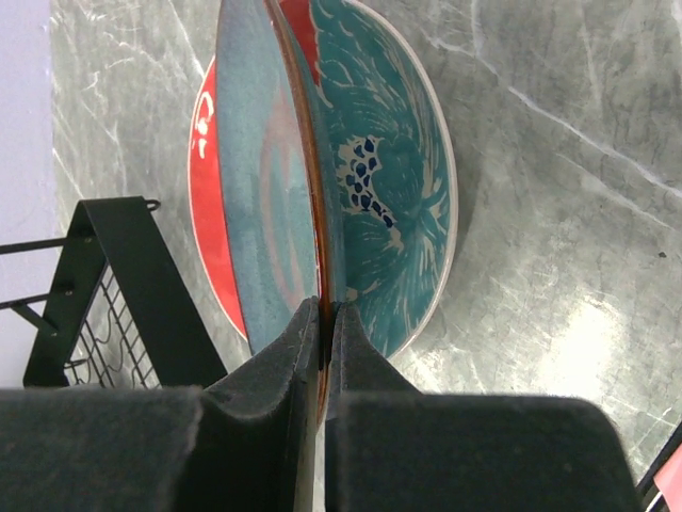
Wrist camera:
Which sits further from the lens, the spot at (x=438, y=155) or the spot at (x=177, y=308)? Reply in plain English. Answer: When the spot at (x=177, y=308) and the spot at (x=438, y=155) are compared by camera distance, the farther is the spot at (x=177, y=308).
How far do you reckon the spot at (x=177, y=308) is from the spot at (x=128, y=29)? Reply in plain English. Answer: The distance from the spot at (x=177, y=308) to the spot at (x=128, y=29) is 26.5 cm.
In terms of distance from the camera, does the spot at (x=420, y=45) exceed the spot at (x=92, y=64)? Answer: No
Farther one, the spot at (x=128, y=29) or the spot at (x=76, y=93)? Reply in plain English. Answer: Between the spot at (x=128, y=29) and the spot at (x=76, y=93), the more distant from the lens is the spot at (x=76, y=93).
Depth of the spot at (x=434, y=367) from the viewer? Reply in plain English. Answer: The z-distance from the camera to the spot at (x=434, y=367) is 24.5 cm.
